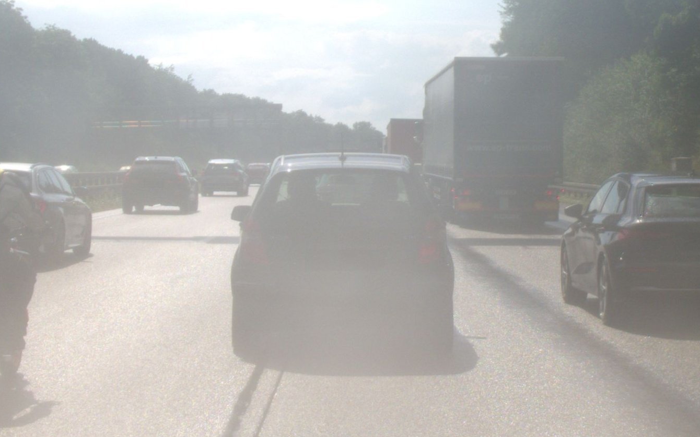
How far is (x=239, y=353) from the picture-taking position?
14.3 metres

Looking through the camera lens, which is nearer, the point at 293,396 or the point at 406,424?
the point at 406,424

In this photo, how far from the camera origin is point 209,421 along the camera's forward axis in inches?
406

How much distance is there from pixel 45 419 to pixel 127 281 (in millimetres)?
11629

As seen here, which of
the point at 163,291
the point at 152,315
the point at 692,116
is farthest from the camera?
the point at 692,116

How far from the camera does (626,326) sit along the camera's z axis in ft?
52.2

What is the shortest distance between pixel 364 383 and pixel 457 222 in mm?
1848

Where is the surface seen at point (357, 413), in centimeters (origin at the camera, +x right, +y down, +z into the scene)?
(4, 116, 1073)

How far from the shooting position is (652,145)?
241 feet

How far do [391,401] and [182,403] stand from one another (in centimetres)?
131

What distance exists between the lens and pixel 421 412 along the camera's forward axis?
11.1 m

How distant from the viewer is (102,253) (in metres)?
28.3

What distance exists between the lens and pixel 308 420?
1046cm

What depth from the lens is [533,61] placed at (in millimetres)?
41408

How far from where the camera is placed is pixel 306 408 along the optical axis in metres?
11.0

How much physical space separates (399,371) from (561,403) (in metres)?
1.93

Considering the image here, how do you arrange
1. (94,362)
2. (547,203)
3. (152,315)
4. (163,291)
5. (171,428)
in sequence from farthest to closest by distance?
(547,203) > (163,291) > (152,315) > (94,362) > (171,428)

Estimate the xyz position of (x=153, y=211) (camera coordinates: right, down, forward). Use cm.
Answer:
(-554, -18, 5050)

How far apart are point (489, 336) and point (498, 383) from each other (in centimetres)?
324

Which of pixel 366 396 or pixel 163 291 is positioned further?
pixel 163 291

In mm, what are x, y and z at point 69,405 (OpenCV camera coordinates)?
(-1727, 1147, 11073)

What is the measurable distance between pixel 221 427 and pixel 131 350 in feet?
13.8

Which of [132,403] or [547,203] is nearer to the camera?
[132,403]
